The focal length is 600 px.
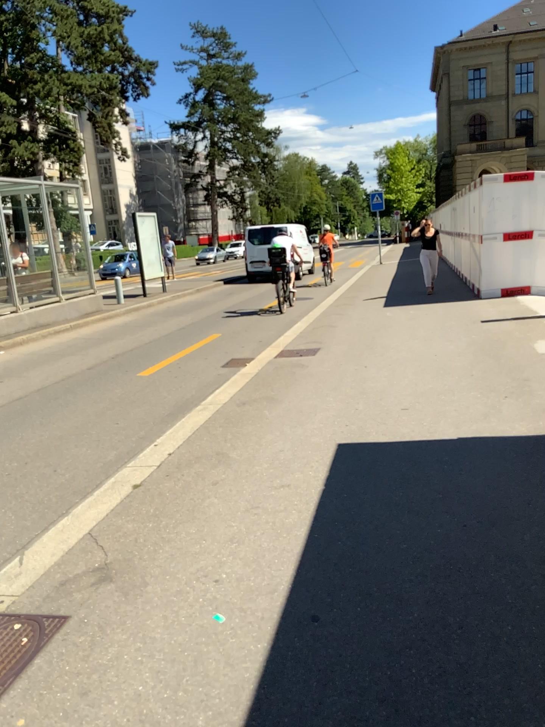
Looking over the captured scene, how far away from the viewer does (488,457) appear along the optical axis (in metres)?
3.65

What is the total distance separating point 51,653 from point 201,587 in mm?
623

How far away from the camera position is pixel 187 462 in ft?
13.1

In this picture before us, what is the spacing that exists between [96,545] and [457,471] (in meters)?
2.02

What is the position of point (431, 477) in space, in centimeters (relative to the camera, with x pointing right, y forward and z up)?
(90, 341, -66)

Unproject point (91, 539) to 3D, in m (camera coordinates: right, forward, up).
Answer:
(-0.93, 3.07, -0.91)

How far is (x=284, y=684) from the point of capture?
1943 mm

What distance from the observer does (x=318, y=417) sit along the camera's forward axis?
4730 mm

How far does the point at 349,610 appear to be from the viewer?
2289 millimetres

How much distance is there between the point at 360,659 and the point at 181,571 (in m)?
0.96

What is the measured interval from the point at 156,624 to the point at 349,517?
112 cm

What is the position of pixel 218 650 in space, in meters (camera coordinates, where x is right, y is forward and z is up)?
(-0.20, 2.13, -1.03)

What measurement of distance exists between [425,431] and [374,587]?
1960 millimetres

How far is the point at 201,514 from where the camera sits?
3.22 m

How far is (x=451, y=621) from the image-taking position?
2.17 meters

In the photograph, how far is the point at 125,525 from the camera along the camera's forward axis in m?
3.18

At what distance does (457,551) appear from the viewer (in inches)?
104
